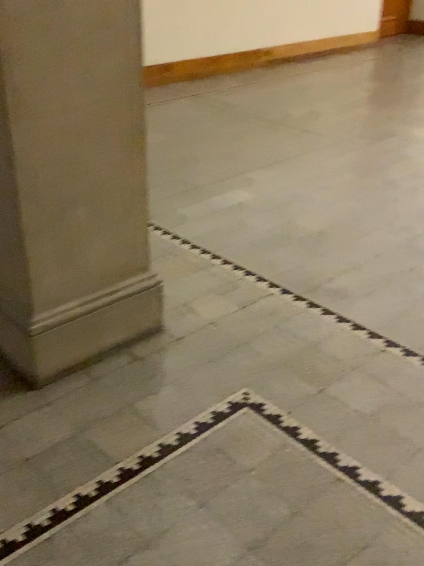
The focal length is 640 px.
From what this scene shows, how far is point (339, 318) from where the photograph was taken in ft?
9.16

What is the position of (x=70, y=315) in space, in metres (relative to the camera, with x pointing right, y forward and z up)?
(-0.52, 2.35, -0.12)

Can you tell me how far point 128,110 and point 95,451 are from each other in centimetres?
114

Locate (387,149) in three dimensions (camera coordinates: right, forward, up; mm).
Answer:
(1331, 4854, 1009)

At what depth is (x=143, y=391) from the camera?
2350mm

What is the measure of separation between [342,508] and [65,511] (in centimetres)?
80

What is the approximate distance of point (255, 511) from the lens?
1875 millimetres

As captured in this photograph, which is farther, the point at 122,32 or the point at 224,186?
the point at 224,186

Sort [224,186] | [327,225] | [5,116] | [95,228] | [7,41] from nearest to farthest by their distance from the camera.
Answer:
1. [7,41]
2. [5,116]
3. [95,228]
4. [327,225]
5. [224,186]

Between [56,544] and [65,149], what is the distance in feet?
3.93

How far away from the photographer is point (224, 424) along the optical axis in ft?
7.24

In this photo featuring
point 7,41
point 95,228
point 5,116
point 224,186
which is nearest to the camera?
point 7,41

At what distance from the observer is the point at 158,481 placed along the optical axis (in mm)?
1963

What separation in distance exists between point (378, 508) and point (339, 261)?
1.59 metres

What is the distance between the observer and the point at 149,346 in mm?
2589

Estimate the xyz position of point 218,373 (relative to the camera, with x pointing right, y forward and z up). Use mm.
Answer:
(26, 2452, -343)

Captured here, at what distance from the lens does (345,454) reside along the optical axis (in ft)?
6.82

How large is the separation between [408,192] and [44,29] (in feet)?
9.52

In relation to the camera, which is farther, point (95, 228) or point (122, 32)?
point (95, 228)

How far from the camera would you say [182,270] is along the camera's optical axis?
3159 mm

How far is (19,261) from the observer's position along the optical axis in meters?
2.19

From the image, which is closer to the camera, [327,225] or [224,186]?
[327,225]

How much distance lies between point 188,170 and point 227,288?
162cm
